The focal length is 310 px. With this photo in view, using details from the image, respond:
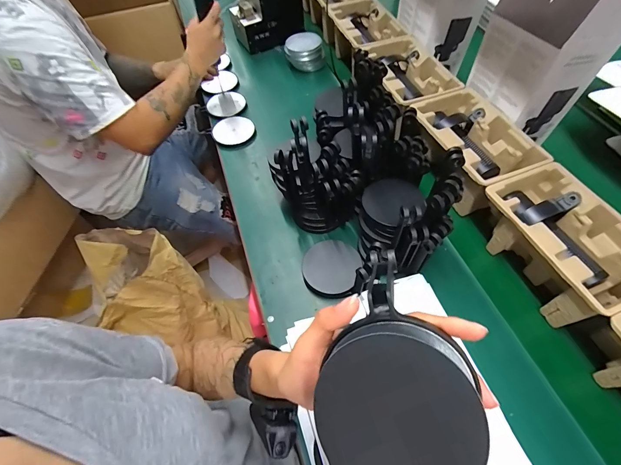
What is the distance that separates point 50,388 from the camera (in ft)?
0.72

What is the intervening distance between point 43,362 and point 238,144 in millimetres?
575

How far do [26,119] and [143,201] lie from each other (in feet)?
0.95

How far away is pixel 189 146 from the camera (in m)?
1.06

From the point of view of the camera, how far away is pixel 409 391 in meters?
0.18

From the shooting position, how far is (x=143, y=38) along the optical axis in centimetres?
107.6

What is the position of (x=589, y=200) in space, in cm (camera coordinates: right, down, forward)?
(42.1, -4.8, 46.9)

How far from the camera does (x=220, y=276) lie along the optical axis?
4.263ft

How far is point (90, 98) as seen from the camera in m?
0.60

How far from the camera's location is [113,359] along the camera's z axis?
0.29 metres

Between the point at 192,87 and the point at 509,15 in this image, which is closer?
the point at 509,15

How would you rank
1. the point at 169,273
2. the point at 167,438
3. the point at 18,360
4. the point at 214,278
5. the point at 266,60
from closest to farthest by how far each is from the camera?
the point at 18,360 < the point at 167,438 < the point at 169,273 < the point at 266,60 < the point at 214,278

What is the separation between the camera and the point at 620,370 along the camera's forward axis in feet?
1.29

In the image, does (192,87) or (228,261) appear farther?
(228,261)

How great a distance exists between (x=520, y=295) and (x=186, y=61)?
87.8 centimetres

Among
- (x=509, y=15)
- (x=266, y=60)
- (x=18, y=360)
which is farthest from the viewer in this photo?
(x=266, y=60)

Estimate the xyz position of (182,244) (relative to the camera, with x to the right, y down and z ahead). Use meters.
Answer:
(-0.498, 0.048, 1.220)

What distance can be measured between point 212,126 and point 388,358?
71.0cm

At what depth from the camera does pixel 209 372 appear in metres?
0.36

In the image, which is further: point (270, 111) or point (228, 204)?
point (228, 204)

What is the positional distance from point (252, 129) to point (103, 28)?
0.75m

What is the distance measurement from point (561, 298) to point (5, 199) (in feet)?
4.66

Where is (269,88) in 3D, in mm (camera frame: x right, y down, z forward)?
(-117, -413, 891)
